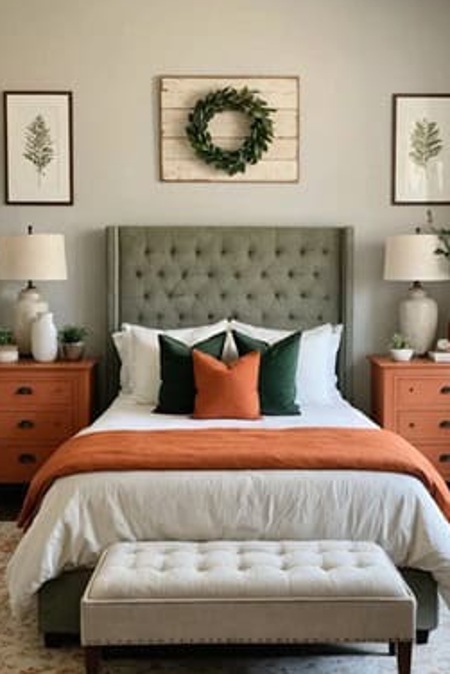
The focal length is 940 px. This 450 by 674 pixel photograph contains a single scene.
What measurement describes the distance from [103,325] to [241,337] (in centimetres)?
113

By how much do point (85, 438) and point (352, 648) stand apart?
1.39 meters

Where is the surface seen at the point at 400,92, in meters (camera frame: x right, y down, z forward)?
(1.09, -1.52, 5.80)

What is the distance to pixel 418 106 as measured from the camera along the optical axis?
5.80 m

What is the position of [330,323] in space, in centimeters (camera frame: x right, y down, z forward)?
(65, -8, 575)

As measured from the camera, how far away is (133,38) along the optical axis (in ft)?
18.8

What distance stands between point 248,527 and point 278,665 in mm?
492

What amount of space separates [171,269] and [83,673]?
112 inches

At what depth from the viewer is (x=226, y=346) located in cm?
517

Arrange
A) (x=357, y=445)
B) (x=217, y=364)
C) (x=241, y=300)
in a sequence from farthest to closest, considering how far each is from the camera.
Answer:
1. (x=241, y=300)
2. (x=217, y=364)
3. (x=357, y=445)

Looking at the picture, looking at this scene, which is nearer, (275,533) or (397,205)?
(275,533)

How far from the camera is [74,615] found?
3.46 metres

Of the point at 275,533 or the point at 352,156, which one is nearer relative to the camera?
the point at 275,533

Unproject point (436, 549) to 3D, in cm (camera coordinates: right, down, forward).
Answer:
(76, 77, 341)

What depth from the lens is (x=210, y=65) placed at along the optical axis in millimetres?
5738

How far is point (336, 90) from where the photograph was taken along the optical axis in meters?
5.79

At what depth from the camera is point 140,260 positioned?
5.70m

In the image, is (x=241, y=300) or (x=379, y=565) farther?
(x=241, y=300)

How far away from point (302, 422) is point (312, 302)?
1306 mm

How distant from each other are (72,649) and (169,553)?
2.06 ft

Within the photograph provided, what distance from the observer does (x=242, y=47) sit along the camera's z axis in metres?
5.73

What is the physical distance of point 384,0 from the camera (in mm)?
5743

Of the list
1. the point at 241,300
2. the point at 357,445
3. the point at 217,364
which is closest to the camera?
the point at 357,445
